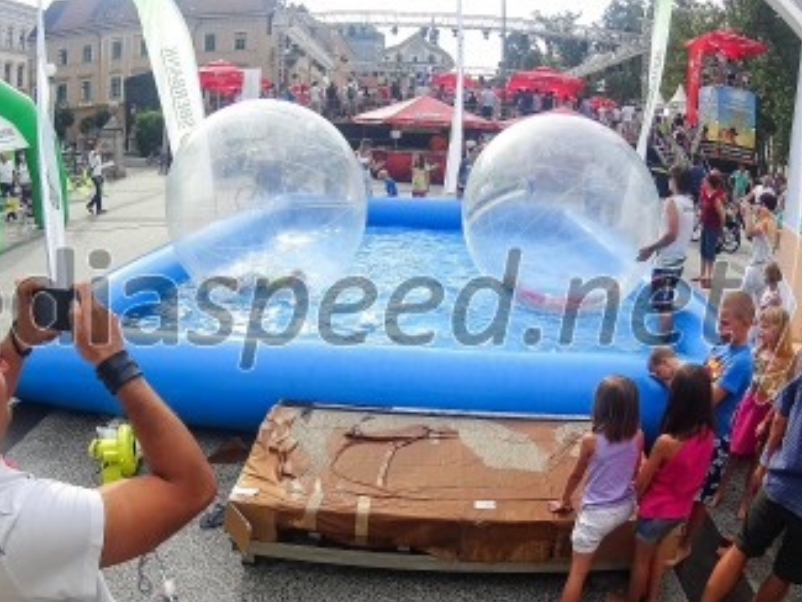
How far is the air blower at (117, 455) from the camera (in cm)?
475.4
